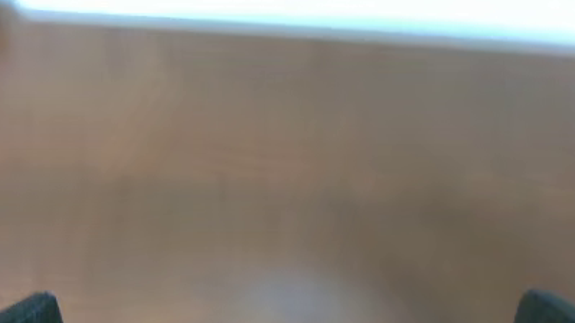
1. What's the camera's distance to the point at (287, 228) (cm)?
53.9 cm
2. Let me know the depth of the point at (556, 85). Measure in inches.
28.3 in
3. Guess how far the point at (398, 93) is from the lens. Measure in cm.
70.1 cm
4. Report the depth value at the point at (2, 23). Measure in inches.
31.6 in
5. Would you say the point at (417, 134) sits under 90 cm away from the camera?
yep
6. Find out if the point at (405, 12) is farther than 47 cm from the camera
yep
